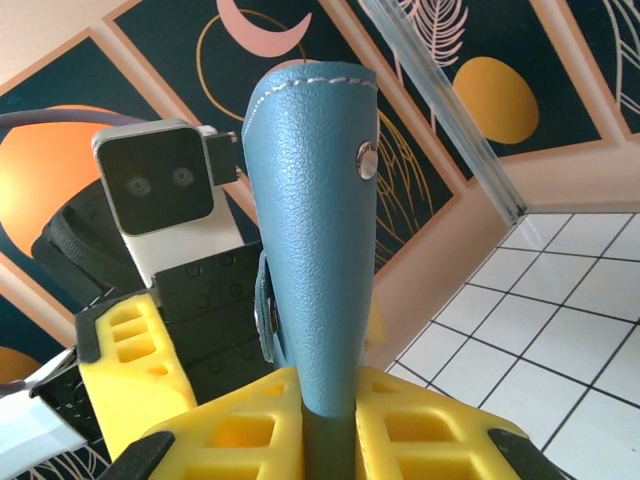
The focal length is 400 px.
The surface at (64, 165) lies at roughly 0.583m from the camera.
Between the surface at (372, 424) and the surface at (247, 334), the one more in the foreground is the surface at (372, 424).
The difference in camera distance, the surface at (527, 405) minus the surface at (319, 450), is 0.407m.
Between the surface at (512, 297) and the surface at (372, 424), the distance is 0.653m.
Of the surface at (512, 297) and the surface at (288, 392), the one farther from the camera is the surface at (512, 297).
